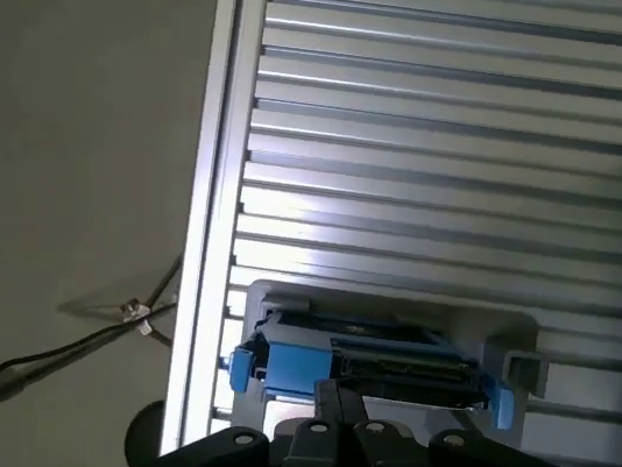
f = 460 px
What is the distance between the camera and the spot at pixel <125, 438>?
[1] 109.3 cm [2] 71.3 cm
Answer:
1
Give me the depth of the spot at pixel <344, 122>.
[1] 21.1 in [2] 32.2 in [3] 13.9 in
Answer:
3
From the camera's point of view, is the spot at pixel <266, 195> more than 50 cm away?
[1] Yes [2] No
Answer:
2
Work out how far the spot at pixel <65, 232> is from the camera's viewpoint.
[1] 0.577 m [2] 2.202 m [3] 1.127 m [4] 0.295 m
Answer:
3
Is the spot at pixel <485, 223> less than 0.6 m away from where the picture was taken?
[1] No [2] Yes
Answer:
2
